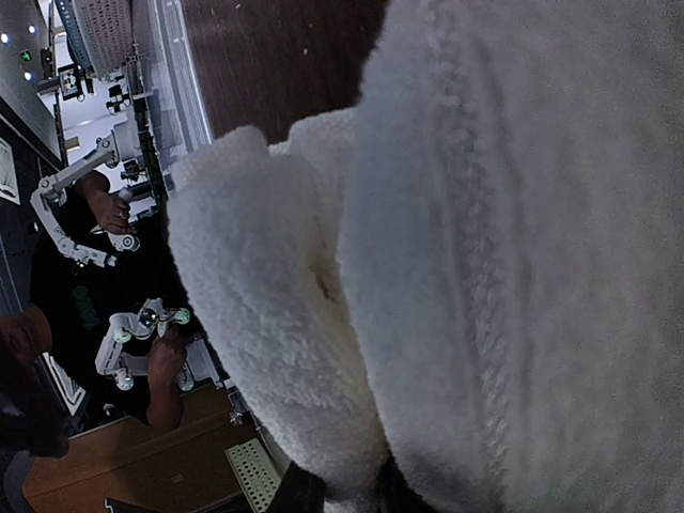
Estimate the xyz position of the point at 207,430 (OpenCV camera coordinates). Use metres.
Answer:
(-1.015, 1.280, 2.295)

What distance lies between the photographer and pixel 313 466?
64 mm

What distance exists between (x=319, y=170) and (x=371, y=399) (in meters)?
0.04

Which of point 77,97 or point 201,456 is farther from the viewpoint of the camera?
point 77,97

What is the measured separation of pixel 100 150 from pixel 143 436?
228.8 centimetres

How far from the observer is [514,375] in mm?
42

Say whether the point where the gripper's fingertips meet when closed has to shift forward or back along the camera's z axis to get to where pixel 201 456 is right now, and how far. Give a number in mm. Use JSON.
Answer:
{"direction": "forward", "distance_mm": 2047}

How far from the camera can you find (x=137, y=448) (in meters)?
2.04

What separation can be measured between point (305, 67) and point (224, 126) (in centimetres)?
8.4

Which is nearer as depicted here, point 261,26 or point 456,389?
point 456,389

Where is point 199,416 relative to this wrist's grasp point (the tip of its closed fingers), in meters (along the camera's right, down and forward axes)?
(-1.104, 1.152, 2.272)

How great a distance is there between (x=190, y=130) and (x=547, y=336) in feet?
0.75

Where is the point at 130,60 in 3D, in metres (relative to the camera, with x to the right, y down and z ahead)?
(-0.421, -0.377, 0.548)

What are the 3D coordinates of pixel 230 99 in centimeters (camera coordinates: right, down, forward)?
(-4.4, -5.8, 12.4)

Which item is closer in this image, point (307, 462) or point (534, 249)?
point (534, 249)

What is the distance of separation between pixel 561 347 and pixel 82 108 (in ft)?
12.54

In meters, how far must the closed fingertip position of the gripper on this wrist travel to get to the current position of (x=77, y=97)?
3.83

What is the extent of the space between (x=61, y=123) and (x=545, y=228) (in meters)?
3.80

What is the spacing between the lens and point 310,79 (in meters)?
0.07

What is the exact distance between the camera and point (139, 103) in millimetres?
623

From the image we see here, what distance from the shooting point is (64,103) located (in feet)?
8.07

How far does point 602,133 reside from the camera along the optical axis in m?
0.03

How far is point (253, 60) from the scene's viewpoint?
0.09m

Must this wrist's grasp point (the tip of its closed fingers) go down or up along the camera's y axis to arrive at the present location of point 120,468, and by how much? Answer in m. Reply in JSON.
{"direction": "down", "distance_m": 1.438}

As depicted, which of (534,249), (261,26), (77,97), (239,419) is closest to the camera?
(534,249)

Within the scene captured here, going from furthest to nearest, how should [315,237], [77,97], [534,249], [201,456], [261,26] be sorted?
[77,97]
[201,456]
[261,26]
[315,237]
[534,249]

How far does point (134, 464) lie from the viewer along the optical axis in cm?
193.9
